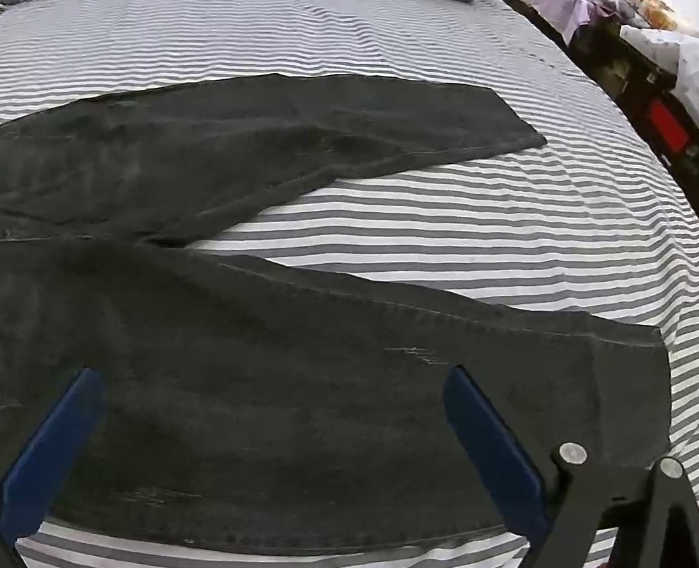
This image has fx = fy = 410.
lens-to-pants at pixel (250, 383) distance - 10.6 inches
camera depth of the spot at (292, 499) - 9.4 inches
the spot at (538, 460) camera depth - 2.9 inches
depth to the spot at (178, 475) - 9.0 inches
lens-to-spot at (303, 215) distance - 14.1 inches
the spot at (331, 86) camera depth - 19.0 inches
the spot at (58, 95) camera depth - 15.8 inches
depth reading for the spot at (277, 227) - 13.6 inches
